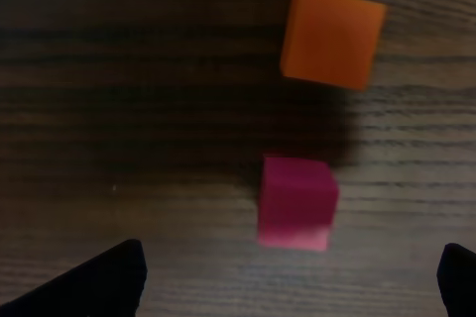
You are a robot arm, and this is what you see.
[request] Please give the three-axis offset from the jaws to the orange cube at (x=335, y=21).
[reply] Head 0.5 in to the right, 2.6 in up and 1.1 in forward.
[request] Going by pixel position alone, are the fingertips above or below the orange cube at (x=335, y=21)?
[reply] In the picture, the fingertips are below the orange cube at (x=335, y=21).
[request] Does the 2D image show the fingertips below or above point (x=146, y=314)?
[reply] In the 2D image, the fingertips are above point (x=146, y=314).
